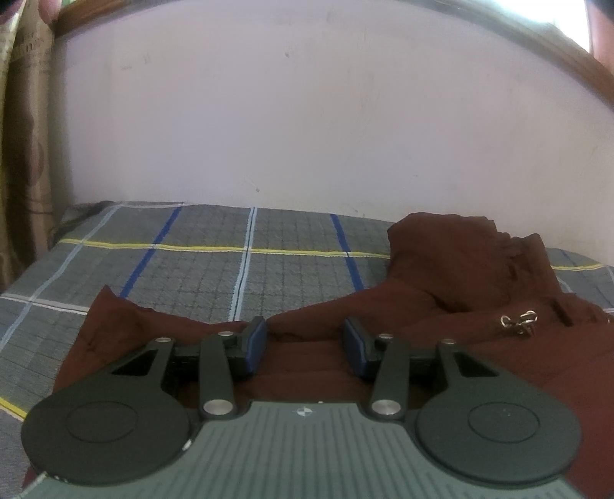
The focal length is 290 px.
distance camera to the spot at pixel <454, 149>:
34.6 cm.
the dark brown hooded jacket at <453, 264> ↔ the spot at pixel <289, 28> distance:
33.6 cm.
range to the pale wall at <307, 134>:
35.2 cm.
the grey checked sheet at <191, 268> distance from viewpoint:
26.3 cm.
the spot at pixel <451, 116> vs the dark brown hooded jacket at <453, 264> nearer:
The dark brown hooded jacket at <453, 264>.
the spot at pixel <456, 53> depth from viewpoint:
27.4 cm.
